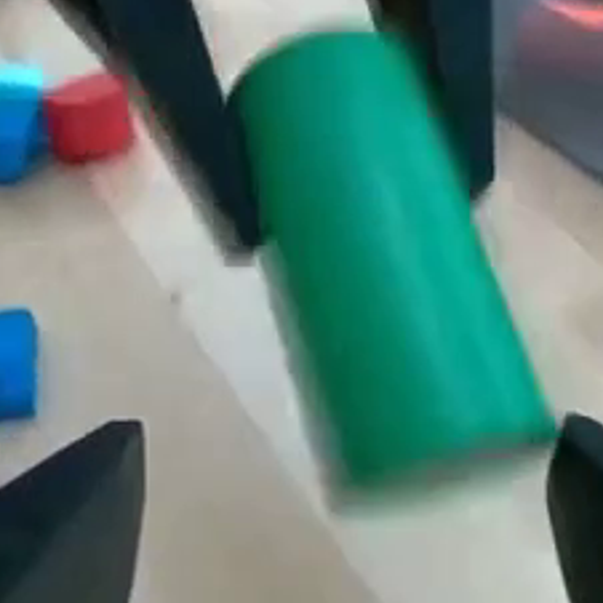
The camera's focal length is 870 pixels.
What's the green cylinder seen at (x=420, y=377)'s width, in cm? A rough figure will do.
3 centimetres.

